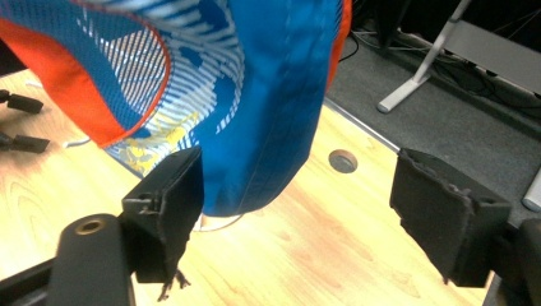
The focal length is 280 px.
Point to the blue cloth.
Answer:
[274, 107]

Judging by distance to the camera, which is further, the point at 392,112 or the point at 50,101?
the point at 392,112

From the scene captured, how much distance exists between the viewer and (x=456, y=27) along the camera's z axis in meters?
1.35

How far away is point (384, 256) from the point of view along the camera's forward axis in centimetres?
37.2

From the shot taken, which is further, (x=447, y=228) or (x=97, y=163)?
(x=97, y=163)

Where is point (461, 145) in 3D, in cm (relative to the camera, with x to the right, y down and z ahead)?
(94.0, -3.3, 135.4)

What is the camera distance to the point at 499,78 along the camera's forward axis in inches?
67.64

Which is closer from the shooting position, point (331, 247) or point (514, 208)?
point (331, 247)

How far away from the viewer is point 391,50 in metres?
1.85

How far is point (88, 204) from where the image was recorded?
1.245ft

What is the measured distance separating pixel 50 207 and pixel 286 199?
32.4 cm

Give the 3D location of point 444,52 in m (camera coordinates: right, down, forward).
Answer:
(1.138, -0.651, 1.794)

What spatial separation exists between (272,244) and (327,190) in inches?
4.75

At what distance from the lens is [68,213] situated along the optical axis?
369mm

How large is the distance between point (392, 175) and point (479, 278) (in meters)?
0.42

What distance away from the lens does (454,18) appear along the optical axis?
51.38 inches

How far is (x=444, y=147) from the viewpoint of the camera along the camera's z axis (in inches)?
52.74

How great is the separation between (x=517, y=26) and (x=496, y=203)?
6.081 feet
